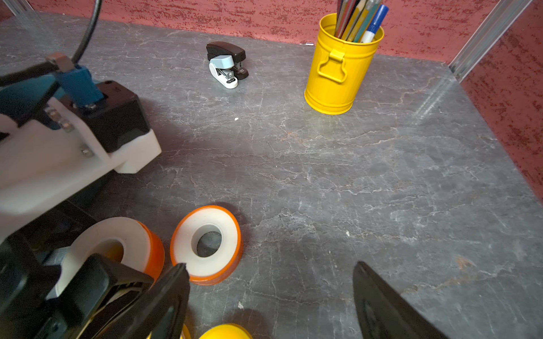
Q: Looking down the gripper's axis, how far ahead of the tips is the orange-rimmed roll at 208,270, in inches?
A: 2.3 in
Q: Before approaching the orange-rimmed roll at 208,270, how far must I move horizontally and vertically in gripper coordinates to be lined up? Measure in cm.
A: Left by 5.8 cm and down by 7.5 cm
